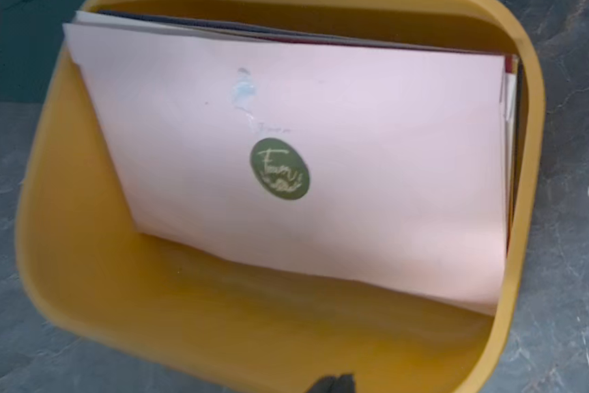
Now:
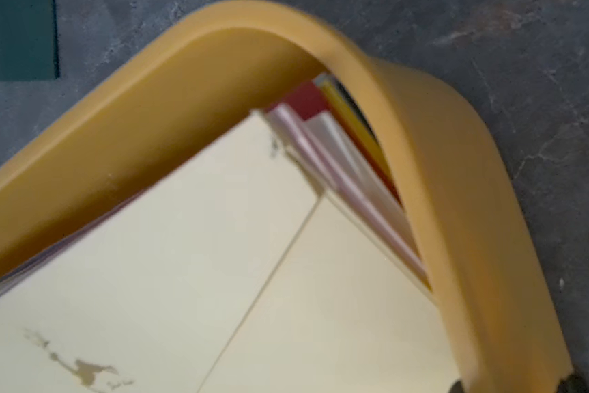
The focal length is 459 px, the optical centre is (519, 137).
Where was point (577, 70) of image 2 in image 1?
hidden
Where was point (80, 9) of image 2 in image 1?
hidden
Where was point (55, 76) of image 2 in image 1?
hidden
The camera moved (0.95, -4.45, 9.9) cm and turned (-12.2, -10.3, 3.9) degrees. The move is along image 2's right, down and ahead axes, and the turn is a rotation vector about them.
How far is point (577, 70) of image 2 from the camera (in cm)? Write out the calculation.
In image 1: hidden, so can't triangulate
Estimated depth ≈ 13.7 cm
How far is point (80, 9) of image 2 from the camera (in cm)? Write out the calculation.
In image 1: hidden, so can't triangulate
Estimated depth ≈ 23.5 cm
